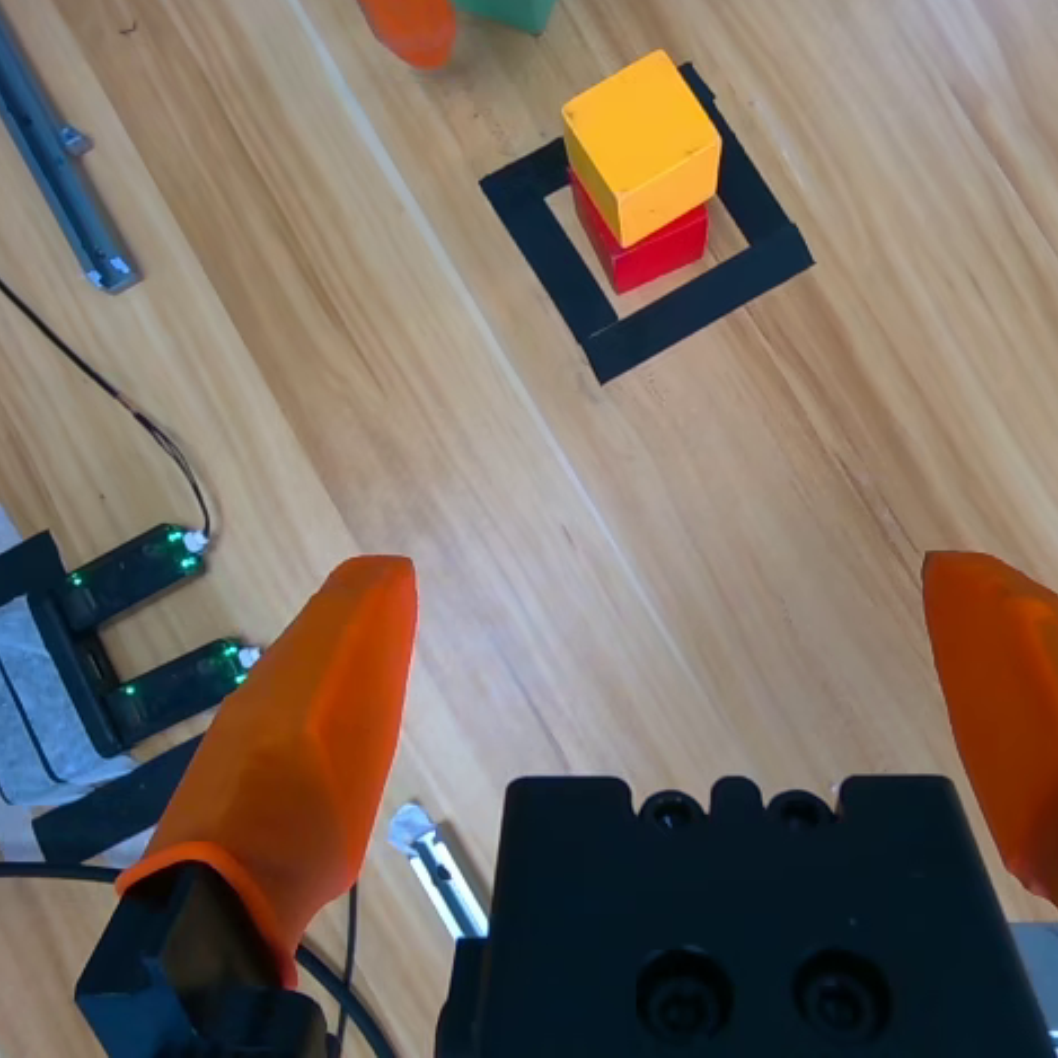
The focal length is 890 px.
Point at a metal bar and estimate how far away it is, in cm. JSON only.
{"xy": [46, 143], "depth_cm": 35.9}
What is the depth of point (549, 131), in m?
0.371
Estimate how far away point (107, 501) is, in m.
0.363
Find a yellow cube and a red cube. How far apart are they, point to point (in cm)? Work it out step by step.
Yellow cube: pixel (644, 145), depth ≈ 28.9 cm
Red cube: pixel (673, 247), depth ≈ 34.0 cm
Difference across the image ≈ 2.1 cm
Depth difference = 34.0 - 28.9 = 5.1 cm
Total distance = √(difference across the image² + depth difference²) = √(2.1² + 5.1²) = 5.5 cm
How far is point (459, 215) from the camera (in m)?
0.369
